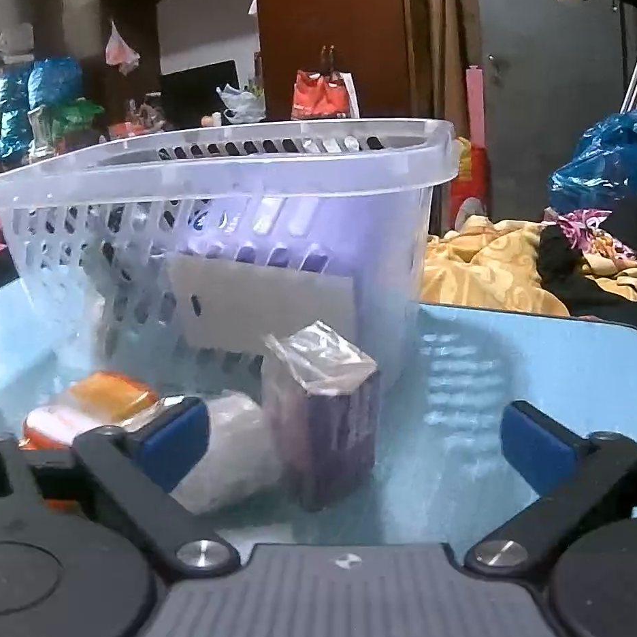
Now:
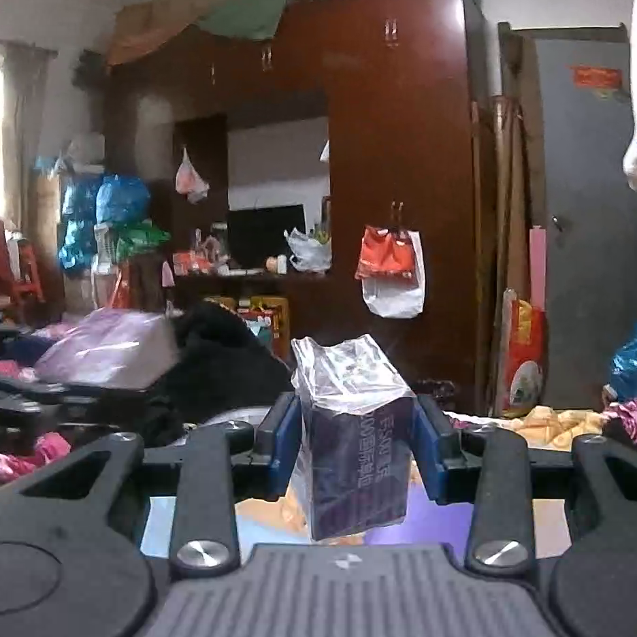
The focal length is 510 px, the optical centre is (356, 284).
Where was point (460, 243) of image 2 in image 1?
[394, 82]
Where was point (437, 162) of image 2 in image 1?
[367, 4]
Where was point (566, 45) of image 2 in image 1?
out of view
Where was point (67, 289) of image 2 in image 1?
hidden
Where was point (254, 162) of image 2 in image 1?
[183, 27]
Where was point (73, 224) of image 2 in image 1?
[8, 114]
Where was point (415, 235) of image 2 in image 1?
[347, 76]
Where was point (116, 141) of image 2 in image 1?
[44, 27]
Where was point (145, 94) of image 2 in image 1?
out of view
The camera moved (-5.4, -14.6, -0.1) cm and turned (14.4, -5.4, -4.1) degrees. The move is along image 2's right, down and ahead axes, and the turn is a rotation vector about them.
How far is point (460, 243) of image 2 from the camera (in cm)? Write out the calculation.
In image 1: (394, 82)
Lens distortion: too large to triangulate
Depth ≈ 244.7 cm
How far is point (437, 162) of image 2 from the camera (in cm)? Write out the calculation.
In image 1: (367, 4)
Lens distortion: too large to triangulate
Depth ≈ 244.2 cm
